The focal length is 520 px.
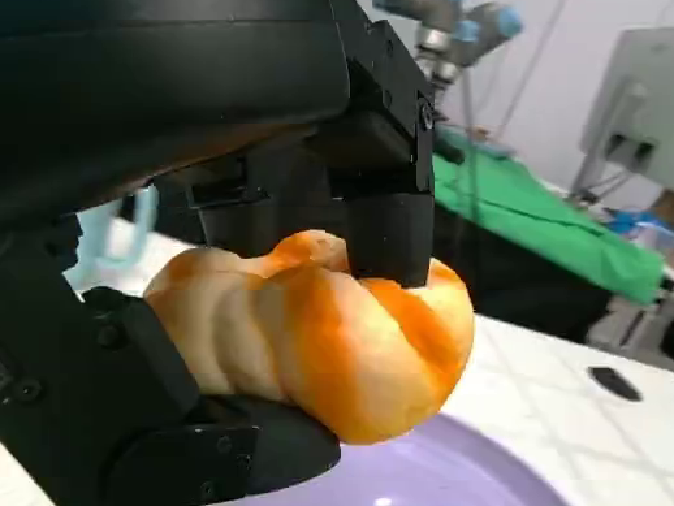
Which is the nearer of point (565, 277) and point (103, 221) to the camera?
point (103, 221)

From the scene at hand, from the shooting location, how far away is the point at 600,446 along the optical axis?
413mm

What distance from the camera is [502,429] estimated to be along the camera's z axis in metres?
0.387

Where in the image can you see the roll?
(324, 333)

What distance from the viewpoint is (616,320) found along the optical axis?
797 millimetres

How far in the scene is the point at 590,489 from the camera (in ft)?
1.161

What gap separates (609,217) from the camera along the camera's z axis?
1433mm

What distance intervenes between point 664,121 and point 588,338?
0.646m

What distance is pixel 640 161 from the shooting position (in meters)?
1.202

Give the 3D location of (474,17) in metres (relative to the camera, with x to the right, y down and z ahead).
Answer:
(0.330, -0.569, 1.212)

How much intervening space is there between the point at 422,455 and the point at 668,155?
44.05 inches

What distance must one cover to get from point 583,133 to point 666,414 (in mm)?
1100

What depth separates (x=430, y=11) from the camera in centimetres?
103.9

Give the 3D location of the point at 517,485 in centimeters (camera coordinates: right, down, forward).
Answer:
(10.6, 13.8, 29.7)

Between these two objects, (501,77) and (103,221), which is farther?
(501,77)

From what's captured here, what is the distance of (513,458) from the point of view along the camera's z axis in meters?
0.304

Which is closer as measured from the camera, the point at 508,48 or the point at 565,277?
the point at 565,277

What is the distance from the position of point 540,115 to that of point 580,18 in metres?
0.365
